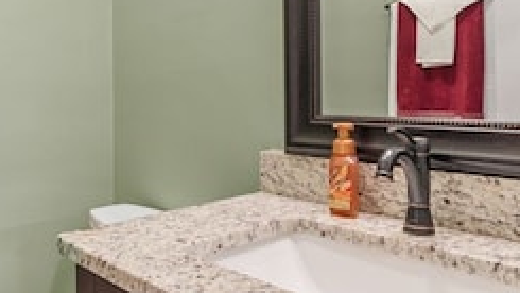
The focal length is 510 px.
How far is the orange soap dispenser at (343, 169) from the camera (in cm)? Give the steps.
Edges: (344, 121), (343, 217)
Physical size ≈ 18.8 cm
Size in the image = √((344 − 343)² + (217 − 121)²) = 96 px
Depth = focal length × physical size ÷ size in the image = 510 × 18.8 ÷ 96 = 99.9 cm
